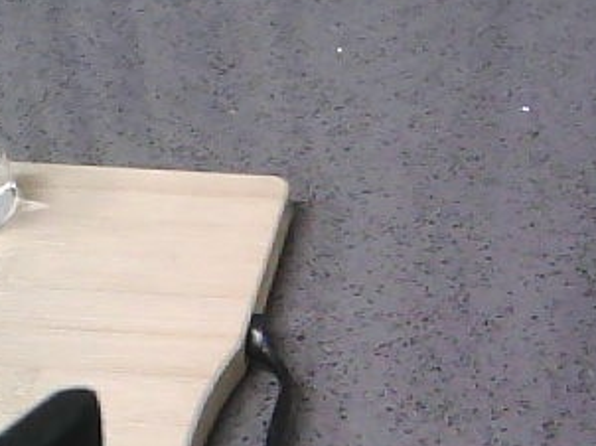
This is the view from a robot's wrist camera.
**Question:** how far the point at <257, 117> from the point at <535, 271>
Measure in inches. Digits only.
**Answer:** 7.0

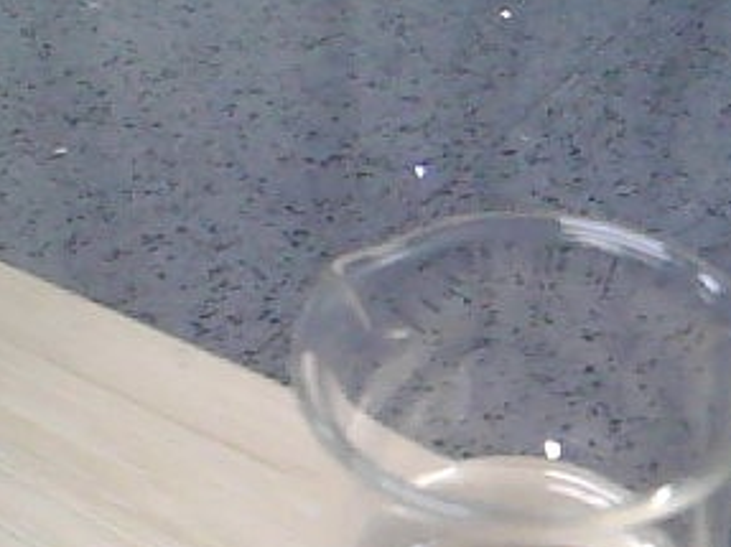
**Question:** how far the point at <291, 426> from the point at <360, 174>
Measure in inches. Digits only.
**Answer:** 4.5

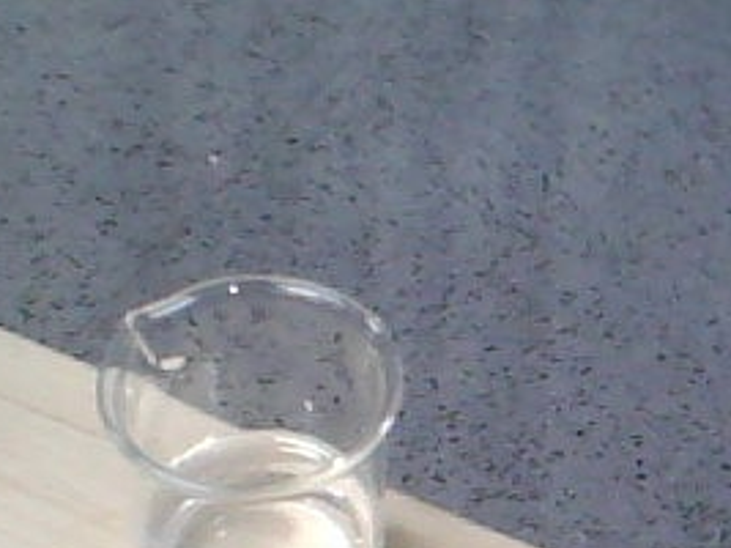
**Question:** how far the point at <466, 316> from the point at <138, 149>
Measure in inches. Digits only.
**Answer:** 4.6

